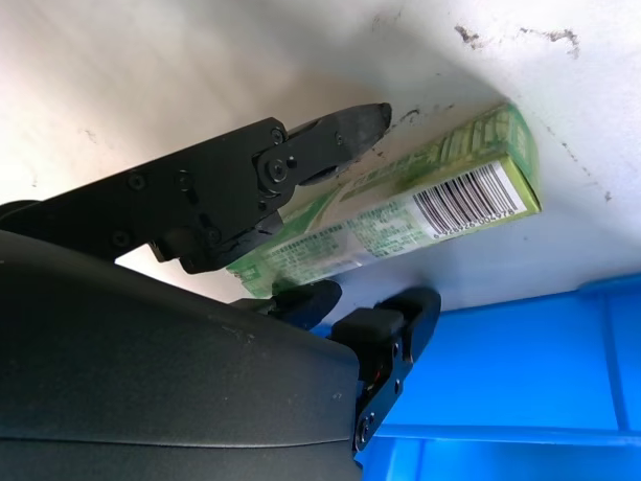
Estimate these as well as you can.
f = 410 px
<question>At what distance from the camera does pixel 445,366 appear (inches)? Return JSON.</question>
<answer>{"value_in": 8}</answer>
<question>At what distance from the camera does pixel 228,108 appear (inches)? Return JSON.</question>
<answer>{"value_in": 7}</answer>
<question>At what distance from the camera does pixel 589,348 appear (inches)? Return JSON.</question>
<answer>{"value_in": 6}</answer>
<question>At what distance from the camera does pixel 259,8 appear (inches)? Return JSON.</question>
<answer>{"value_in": 5}</answer>
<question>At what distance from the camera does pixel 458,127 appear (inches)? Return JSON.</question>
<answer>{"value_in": 6}</answer>
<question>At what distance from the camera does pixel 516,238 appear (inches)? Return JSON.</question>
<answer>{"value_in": 7}</answer>
